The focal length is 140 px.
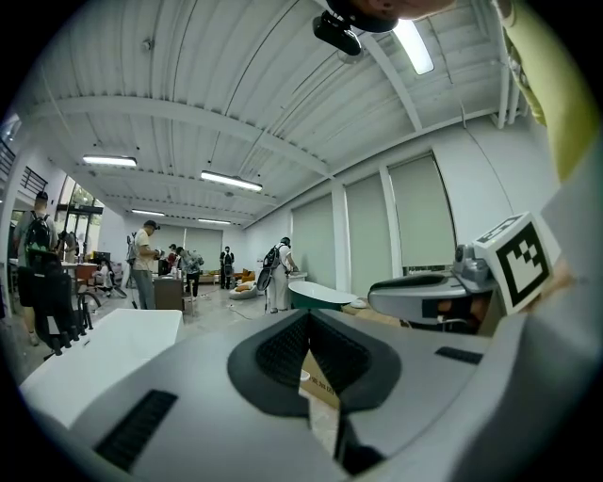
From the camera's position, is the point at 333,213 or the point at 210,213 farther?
the point at 210,213

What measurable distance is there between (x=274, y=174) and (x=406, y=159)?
2.56 m

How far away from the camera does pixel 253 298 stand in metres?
3.72

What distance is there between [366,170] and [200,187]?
11.688 feet

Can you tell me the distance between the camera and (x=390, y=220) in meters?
1.94

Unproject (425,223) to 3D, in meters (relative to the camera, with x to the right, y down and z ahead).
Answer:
(1.743, -0.230, 1.673)

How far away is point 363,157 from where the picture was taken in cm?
208.9

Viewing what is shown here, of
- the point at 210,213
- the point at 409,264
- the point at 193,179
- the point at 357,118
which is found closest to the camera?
the point at 357,118

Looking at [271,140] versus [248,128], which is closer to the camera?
[248,128]

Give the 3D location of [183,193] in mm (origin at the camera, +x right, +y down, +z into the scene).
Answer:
(-3408, -1307, 3202)

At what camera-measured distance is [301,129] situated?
5.851ft

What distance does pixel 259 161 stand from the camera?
2451mm

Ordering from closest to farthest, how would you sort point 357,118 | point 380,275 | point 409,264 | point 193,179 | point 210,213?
1. point 357,118
2. point 409,264
3. point 380,275
4. point 193,179
5. point 210,213

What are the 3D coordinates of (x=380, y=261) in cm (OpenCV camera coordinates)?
(123.4, 35.3, 213.2)

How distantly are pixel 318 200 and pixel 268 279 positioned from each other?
2.12 metres

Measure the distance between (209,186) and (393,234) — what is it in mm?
3877

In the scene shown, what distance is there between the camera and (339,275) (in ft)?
8.28

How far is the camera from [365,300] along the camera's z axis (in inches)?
65.10

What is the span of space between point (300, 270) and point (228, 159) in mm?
2955

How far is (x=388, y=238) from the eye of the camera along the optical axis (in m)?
2.06

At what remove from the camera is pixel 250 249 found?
554.4 centimetres

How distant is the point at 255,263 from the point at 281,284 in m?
2.93

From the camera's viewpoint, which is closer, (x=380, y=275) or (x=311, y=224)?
(x=380, y=275)
